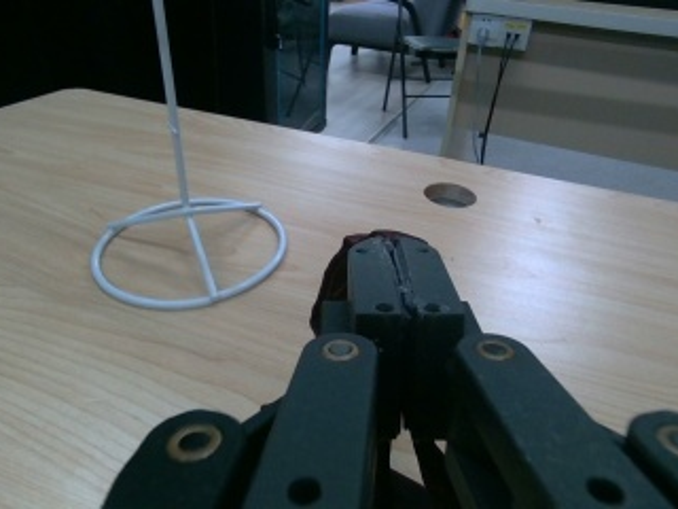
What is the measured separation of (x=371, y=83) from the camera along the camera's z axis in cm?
305.5

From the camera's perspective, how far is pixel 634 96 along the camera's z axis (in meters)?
1.280

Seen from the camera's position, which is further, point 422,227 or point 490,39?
point 490,39

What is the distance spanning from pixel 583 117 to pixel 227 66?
3.633 feet

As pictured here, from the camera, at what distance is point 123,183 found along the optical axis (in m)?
0.419

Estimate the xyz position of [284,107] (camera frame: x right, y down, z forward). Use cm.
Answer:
(-20.8, -57.1, 178.8)

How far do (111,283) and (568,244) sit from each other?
13.43 inches

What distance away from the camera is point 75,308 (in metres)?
0.286

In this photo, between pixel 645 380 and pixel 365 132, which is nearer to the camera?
pixel 645 380

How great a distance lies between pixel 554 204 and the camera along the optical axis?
0.422 metres

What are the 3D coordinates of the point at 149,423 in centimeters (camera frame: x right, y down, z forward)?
(-9.1, 8.1, 22.4)

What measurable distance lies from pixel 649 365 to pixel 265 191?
31.7 centimetres

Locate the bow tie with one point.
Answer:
(331, 281)

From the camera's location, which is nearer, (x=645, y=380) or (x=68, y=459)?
(x=68, y=459)

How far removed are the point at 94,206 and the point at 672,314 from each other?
443mm

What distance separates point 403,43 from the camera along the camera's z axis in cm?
230.1

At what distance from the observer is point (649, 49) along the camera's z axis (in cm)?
120.6

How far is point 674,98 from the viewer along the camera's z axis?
1.246 m
